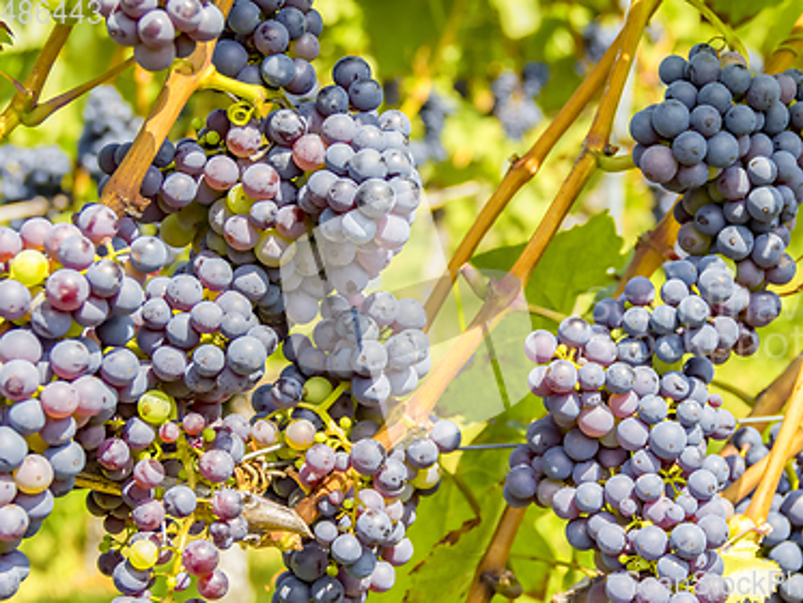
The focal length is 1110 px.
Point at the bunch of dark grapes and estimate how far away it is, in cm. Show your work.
Position in the image: (293, 190)
Edge pixels: (106, 171), (420, 179)
Size in the image = √((420 − 106)² + (179 − 171)²) = 314 px
Real size ≈ 11.1 cm
Distance = focal length × real size / size in the image = 1110 × 11.1 / 314 = 39.2 cm
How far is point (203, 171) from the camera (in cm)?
39.3
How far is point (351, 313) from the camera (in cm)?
40.1
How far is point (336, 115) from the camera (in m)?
0.40
